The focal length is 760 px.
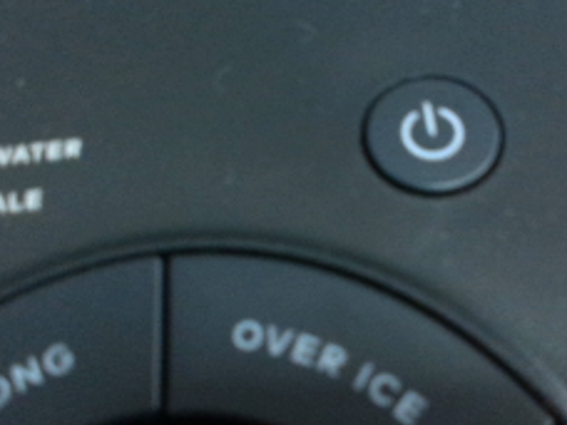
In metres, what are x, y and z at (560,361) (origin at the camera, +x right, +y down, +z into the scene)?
(0.021, 0.011, 0.057)

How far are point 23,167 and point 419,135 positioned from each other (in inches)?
1.38

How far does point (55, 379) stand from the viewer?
0.194 feet

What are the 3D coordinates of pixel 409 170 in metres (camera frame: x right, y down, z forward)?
(0.011, -0.004, 0.065)

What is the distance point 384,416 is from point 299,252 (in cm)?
1.5

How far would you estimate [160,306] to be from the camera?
0.061 metres

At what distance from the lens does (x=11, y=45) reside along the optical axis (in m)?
0.075

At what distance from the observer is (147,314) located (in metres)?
0.061

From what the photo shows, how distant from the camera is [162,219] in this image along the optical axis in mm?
65

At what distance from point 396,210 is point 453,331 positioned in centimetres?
1.2

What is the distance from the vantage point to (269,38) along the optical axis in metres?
0.073

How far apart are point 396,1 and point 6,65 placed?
0.124 feet

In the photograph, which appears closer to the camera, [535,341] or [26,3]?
[535,341]

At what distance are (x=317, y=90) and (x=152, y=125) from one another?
15mm

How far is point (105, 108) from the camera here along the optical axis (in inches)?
2.80

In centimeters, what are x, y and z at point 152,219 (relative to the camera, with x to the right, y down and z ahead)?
(-1.1, 0.1, 6.5)

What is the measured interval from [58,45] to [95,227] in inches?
0.80

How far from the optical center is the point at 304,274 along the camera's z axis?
0.061 metres

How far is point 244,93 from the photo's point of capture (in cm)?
7.0
